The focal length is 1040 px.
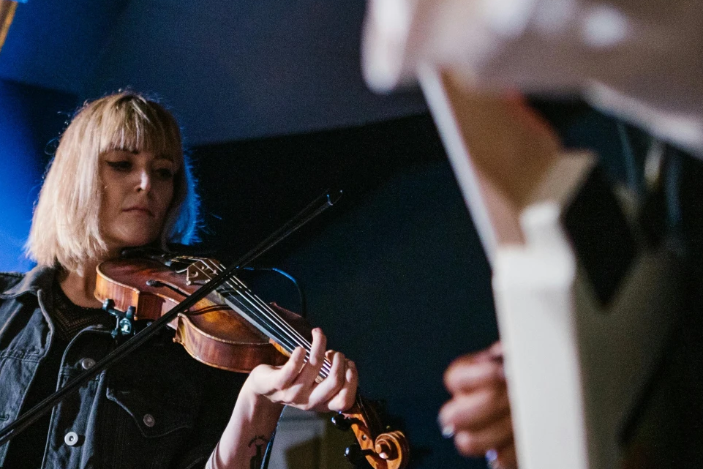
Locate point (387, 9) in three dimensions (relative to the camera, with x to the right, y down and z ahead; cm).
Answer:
(2, -11, 54)

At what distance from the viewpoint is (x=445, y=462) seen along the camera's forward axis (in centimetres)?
432

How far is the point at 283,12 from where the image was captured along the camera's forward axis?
3.82 metres

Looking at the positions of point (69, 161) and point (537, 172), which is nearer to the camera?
point (537, 172)

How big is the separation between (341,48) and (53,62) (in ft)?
3.65

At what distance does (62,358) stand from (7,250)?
225 cm

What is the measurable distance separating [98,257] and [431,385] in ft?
8.73

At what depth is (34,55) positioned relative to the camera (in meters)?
3.89

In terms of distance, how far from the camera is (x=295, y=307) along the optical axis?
15.1ft

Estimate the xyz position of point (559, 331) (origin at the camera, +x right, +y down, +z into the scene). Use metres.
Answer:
(0.11, 0.05, 0.60)

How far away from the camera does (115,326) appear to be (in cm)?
179

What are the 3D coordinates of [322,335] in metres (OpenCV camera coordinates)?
(-0.05, 0.17, 1.75)

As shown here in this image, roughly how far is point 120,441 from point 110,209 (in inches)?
19.6

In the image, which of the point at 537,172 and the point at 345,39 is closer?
the point at 537,172

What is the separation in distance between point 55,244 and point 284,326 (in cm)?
48

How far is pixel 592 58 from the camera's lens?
1.65 ft

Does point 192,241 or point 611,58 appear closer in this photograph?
point 611,58

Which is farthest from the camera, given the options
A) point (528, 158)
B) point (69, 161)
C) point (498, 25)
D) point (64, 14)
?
point (64, 14)

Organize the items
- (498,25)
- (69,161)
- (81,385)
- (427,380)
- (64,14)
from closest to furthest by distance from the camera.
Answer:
1. (498,25)
2. (81,385)
3. (69,161)
4. (64,14)
5. (427,380)

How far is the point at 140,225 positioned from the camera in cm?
194

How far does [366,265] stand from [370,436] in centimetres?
302

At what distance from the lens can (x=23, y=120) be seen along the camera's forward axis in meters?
4.02

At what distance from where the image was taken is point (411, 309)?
178 inches
